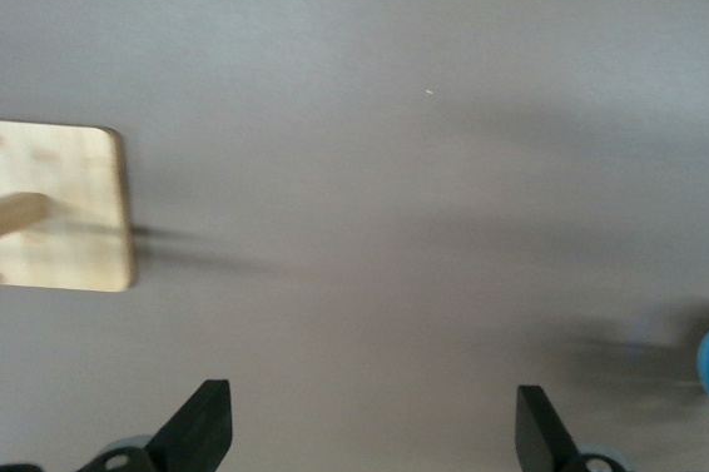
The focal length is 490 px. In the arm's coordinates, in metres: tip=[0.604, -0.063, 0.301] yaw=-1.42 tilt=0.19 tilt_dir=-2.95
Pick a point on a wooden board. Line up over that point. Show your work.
Wooden board: at (65, 208)
Spot straight below the gripper: (390, 206)
Offset right in the picture ≈ -0.301 m
Offset up in the picture ≈ 0.006 m
Picture right, in the arm's axes = (cos(yaw), sin(yaw)) = (cos(-1.42), sin(-1.42)) = (0.150, -0.989)
Picture up, in the arm's axes = (-sin(yaw), cos(yaw)) = (0.989, 0.150)
Move = offset right * picture right + offset up * picture up = -0.301 * (0.150, -0.989) + 0.006 * (0.989, 0.150) = (-0.039, 0.299) m
Target = tip + move = (0.604, -0.063) + (-0.039, 0.299) = (0.565, 0.236) m
Length of the move = sqrt((-0.039)^2 + 0.299^2) = 0.302 m
Lined up before the move (within 0.02 m)? 0.302 >= 0.02, so no
